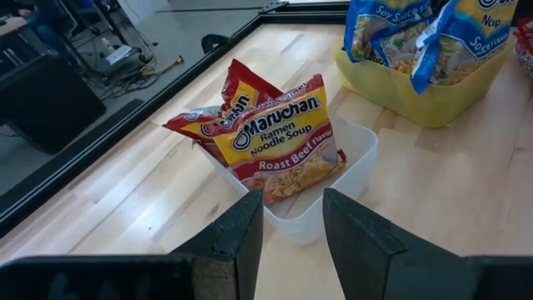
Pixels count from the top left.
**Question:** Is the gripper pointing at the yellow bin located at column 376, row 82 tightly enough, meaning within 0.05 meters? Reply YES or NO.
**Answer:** NO.

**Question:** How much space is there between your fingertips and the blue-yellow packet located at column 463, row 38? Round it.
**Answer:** I'd put it at 0.27 meters.

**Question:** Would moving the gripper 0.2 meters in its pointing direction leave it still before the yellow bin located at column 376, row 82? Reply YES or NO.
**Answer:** YES.

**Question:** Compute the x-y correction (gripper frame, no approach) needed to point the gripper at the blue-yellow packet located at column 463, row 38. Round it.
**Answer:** Go 0.18 meters right and 0.07 meters up.

